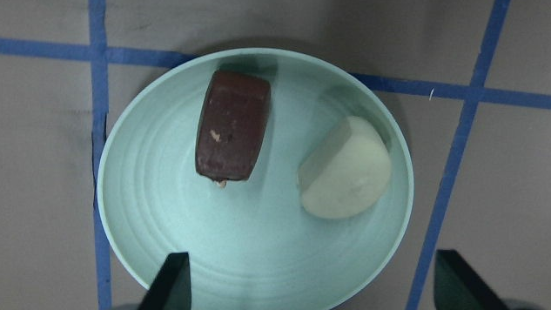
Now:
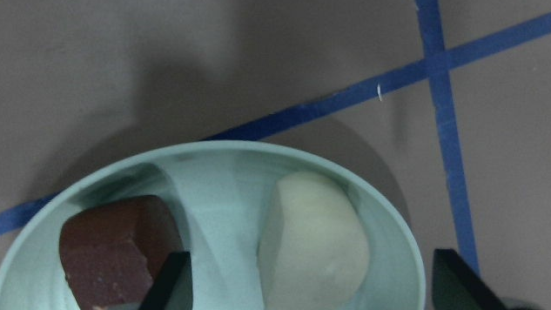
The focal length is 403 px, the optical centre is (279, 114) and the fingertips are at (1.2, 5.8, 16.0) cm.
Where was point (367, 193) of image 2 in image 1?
[401, 149]
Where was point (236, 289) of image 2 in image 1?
[272, 184]
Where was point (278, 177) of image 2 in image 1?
[344, 116]
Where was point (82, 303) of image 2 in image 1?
[206, 123]
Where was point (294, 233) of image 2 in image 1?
[354, 144]
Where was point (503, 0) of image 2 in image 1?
[531, 74]
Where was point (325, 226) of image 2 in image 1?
[375, 149]
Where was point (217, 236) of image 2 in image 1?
[280, 139]
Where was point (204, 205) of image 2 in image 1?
[285, 112]
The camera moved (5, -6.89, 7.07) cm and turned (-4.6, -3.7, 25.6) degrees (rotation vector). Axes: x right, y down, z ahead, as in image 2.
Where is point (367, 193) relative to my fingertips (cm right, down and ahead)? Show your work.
Same point in image 1: (401, 149)
Lens distortion: small
With the camera's turn undone = (401, 149) rotated by (4.6, 3.7, -25.6) degrees = (425, 55)
Disparity in y = 55 − 193 = -138 px
Pixels from centre = 55 − 114 = -59 px
Depth = (focal length × move down − pixels from centre × move ahead) / disparity = (403 × (-6.89) − (-59) × 7.07) / (-138) = (-2776.67 − (-417.13)) / (-138) = -2359.54 / (-138) = 17.1 cm
Right of the camera = (x − centre x) × depth / focal length = (367 − 279) × 17.1 / 403 = 3.7 cm
Down from the camera = (y − centre y) × depth / focal length = (193 − 114) × 17.1 / 403 = 3.4 cm
Offset = (right, down, depth) − fingertips = (3.7, 3.4, 17.1) − (1.2, 5.8, 16.0) = (2.5, -2.4, 1.1) cm
If I closed now, would that point be between the fingertips? no
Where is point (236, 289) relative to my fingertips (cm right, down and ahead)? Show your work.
Same point in image 1: (272, 184)
Lens distortion: small
With the camera's turn undone = (272, 184) rotated by (4.6, 3.7, -25.6) degrees = (321, 143)
Disparity in y = 143 − 289 = -146 px
Pixels from centre = 143 − 114 = 29 px
Depth = (focal length × move down − pixels from centre × move ahead) / disparity = (403 × (-6.89) − 29 × 7.07) / (-146) = (-2776.67 − 205.03) / (-146) = -2981.7 / (-146) = 20.4 cm
Right of the camera = (x − centre x) × depth / focal length = (236 − 279) × 20.4 / 403 = -2.2 cm
Down from the camera = (y − centre y) × depth / focal length = (289 − 114) × 20.4 / 403 = 8.9 cm
Offset = (right, down, depth) − fingertips = (-2.2, 8.9, 20.4) − (1.2, 5.8, 16.0) = (-3.4, 3.1, 4.4) cm
If I closed now, would that point be between the fingertips? no
